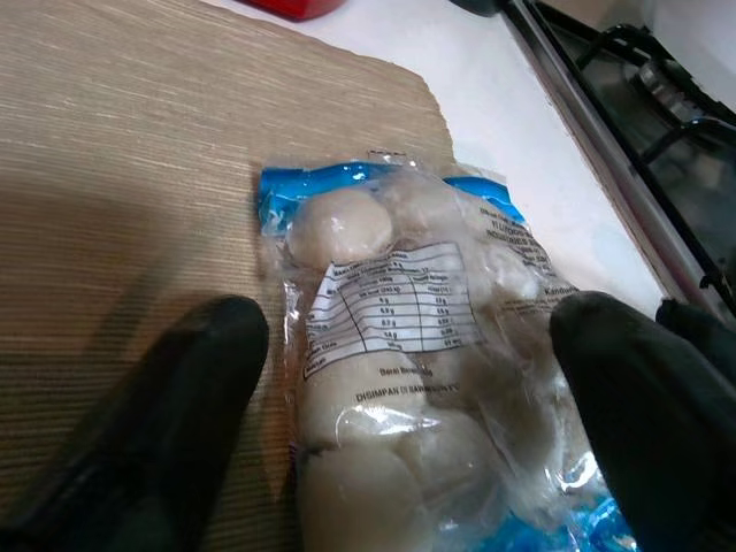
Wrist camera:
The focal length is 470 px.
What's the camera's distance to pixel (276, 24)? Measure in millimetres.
Around 194 mm.
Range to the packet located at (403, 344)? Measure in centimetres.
Around 9.9 cm.
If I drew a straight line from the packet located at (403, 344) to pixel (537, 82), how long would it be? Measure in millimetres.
Around 269 mm.
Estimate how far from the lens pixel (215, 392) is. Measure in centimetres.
Around 7.4 cm.
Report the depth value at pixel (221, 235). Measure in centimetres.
Around 12.1 cm.
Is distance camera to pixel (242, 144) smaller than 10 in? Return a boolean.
True
